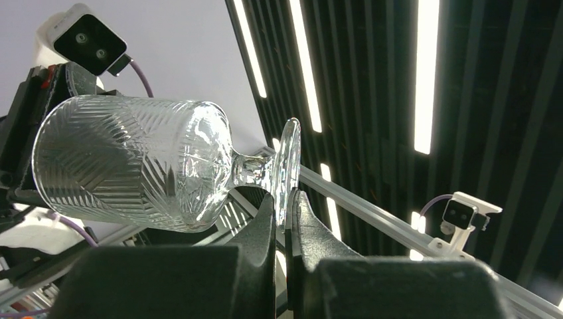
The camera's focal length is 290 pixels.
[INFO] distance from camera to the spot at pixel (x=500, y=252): 6.0ft
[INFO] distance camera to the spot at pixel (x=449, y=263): 0.1ft
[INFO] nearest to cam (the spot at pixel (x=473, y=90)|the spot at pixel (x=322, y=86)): the spot at pixel (x=473, y=90)
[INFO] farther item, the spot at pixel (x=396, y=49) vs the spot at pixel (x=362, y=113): the spot at pixel (x=362, y=113)
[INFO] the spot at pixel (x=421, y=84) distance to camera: 5.1ft
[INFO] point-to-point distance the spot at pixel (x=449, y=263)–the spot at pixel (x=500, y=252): 7.7ft
